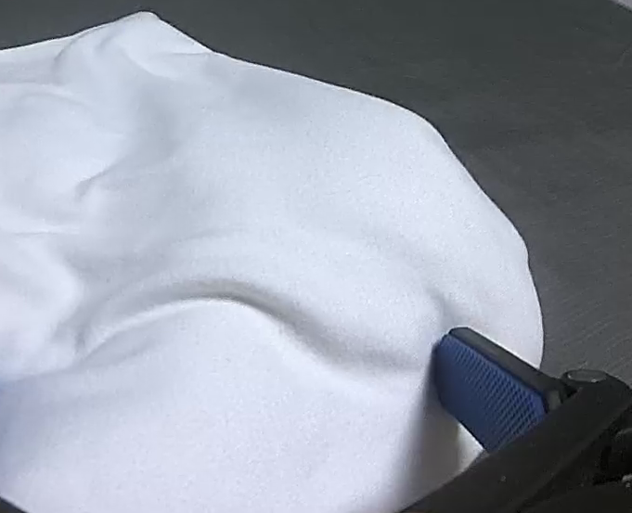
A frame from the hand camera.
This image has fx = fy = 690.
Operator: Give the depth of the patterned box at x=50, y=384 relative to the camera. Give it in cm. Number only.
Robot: no patterned box visible
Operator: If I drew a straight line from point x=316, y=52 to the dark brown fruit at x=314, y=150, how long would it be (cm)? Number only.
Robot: no dark brown fruit visible
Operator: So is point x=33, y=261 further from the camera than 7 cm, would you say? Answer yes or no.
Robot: yes
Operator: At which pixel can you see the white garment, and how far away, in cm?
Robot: x=109, y=217, 14.8 cm
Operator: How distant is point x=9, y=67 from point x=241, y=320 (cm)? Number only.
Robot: 11.5
